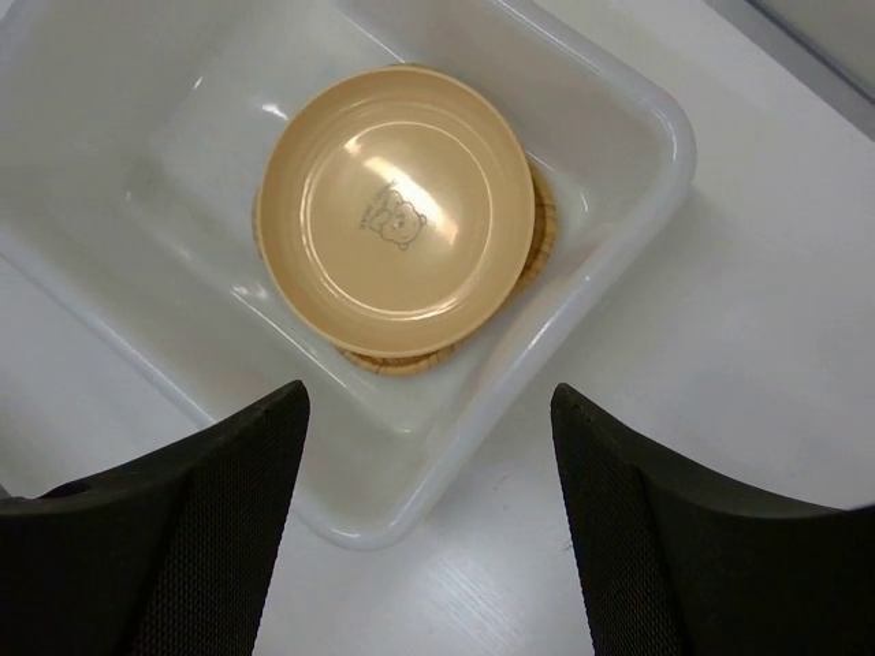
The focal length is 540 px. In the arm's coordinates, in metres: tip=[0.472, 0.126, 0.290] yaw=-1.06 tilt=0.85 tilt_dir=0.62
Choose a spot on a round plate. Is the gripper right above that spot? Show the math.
Round plate: pixel (397, 198)
Going straight down, the gripper lands at: (486, 339)
Gap right in the image ~ -0.065 m
Gap up in the image ~ 0.103 m
Image right, in the arm's axes = (cos(yaw), sin(yaw)) = (cos(-1.06), sin(-1.06)) = (0.489, -0.872)
Image up, in the arm's axes = (-sin(yaw), cos(yaw)) = (0.872, 0.489)
Move = gap right * image right + gap up * image up = -0.065 * (0.489, -0.872) + 0.103 * (0.872, 0.489) = (0.058, 0.107) m
Goal = tip + move = (0.472, 0.126) + (0.058, 0.107) = (0.530, 0.233) m
Distance to move = sqrt(0.058**2 + 0.107**2) = 0.122 m
Lined up (within 0.02 m)? 0.122 >= 0.02, so no
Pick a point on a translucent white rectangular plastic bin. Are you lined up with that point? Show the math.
Translucent white rectangular plastic bin: pixel (144, 110)
Going straight down, the gripper lands at: (486, 339)
Gap right in the image ~ -0.287 m
Gap up in the image ~ 0.189 m
Image right, in the arm's axes = (cos(yaw), sin(yaw)) = (cos(-1.06), sin(-1.06)) = (0.489, -0.872)
Image up, in the arm's axes = (-sin(yaw), cos(yaw)) = (0.872, 0.489)
Move = gap right * image right + gap up * image up = -0.287 * (0.489, -0.872) + 0.189 * (0.872, 0.489) = (0.024, 0.343) m
Goal = tip + move = (0.472, 0.126) + (0.024, 0.343) = (0.496, 0.469) m
Distance to move = sqrt(0.024**2 + 0.343**2) = 0.344 m
Lined up (within 0.02 m)? 0.344 >= 0.02, so no
